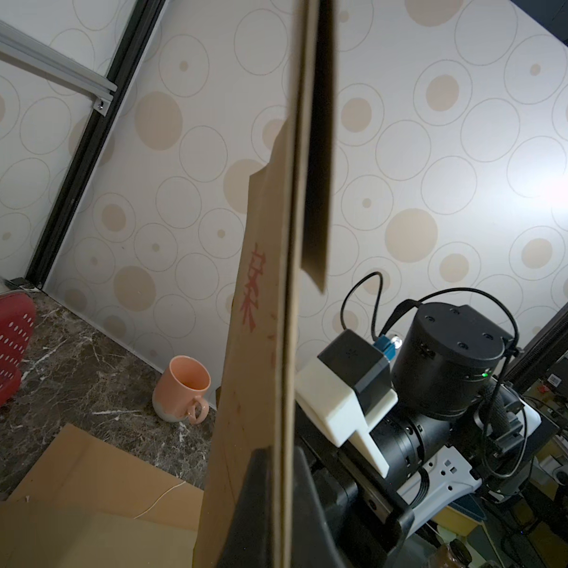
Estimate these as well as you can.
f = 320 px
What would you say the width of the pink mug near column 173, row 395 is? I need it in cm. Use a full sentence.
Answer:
For the pink mug near column 173, row 395, the width is 10.0 cm.
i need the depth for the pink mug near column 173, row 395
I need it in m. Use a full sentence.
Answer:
In this image, the depth of the pink mug near column 173, row 395 is roughly 0.598 m.
